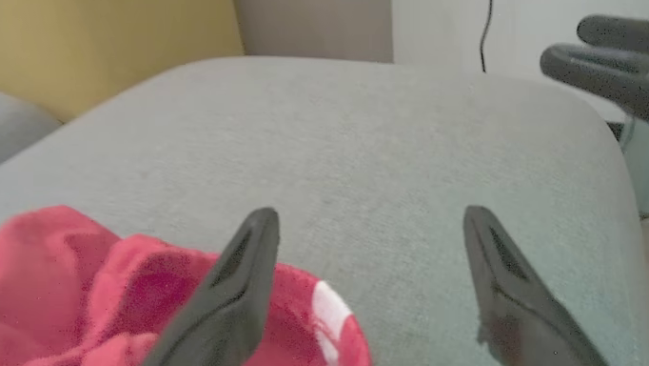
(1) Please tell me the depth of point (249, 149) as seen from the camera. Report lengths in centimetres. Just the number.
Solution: 34.6
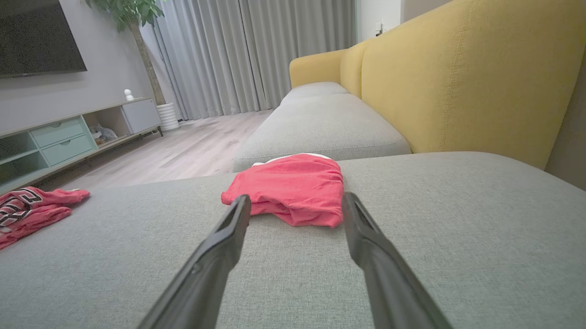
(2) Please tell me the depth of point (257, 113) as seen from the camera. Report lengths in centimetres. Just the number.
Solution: 348.2
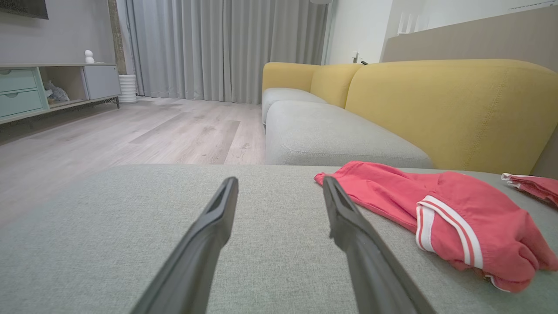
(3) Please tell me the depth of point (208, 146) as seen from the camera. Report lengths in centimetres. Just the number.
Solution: 160.8
